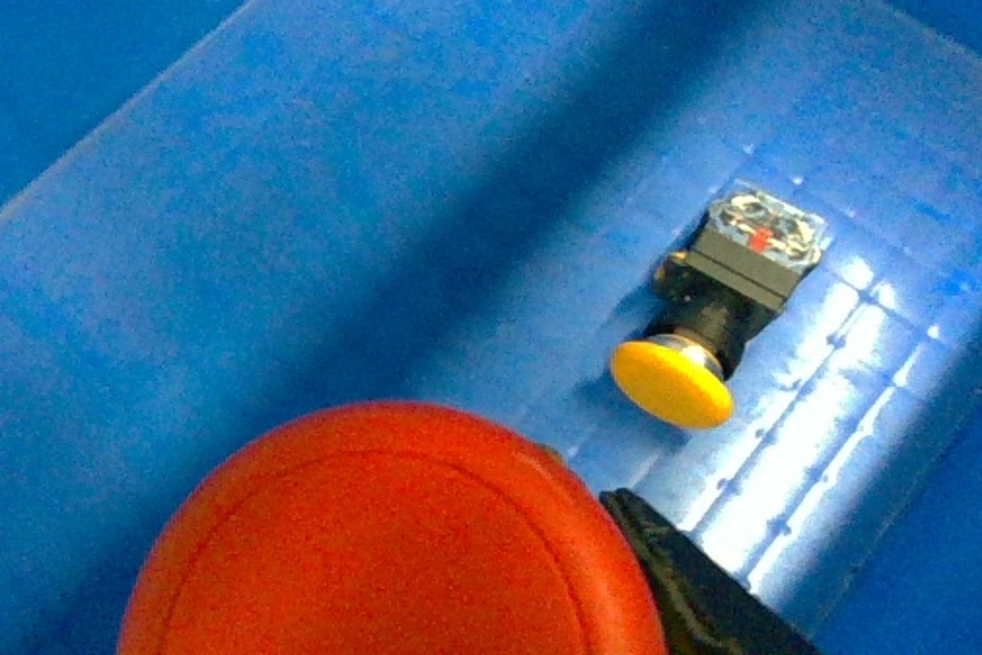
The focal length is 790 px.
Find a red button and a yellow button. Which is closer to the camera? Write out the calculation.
Red button: pixel (397, 607), depth ~ 6.3 cm
Yellow button: pixel (718, 313), depth ~ 24.4 cm
Compare the depths: 6.3 < 24.4
Answer: red button
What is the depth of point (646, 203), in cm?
29.0
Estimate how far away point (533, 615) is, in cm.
6.2
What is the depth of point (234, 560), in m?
0.067
